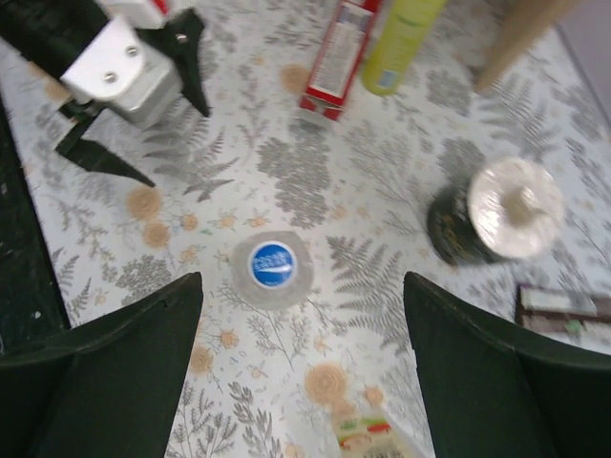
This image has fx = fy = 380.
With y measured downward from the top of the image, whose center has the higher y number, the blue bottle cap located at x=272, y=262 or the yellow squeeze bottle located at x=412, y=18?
The blue bottle cap

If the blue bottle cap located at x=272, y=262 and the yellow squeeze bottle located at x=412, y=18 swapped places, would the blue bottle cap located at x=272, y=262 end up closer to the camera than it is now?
No

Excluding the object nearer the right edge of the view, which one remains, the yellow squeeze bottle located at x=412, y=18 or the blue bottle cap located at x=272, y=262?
The blue bottle cap

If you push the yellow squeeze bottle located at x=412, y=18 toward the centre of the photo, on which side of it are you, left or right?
Right

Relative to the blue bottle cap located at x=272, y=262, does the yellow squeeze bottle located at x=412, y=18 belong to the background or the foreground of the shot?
The background

